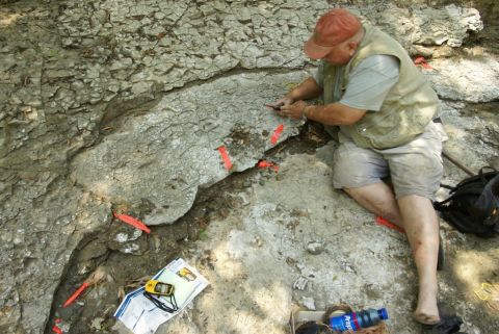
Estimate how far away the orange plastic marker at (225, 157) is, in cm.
259.6
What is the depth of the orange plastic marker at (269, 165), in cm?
268.2
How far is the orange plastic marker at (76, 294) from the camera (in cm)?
206.0
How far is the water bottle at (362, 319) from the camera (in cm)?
195.2
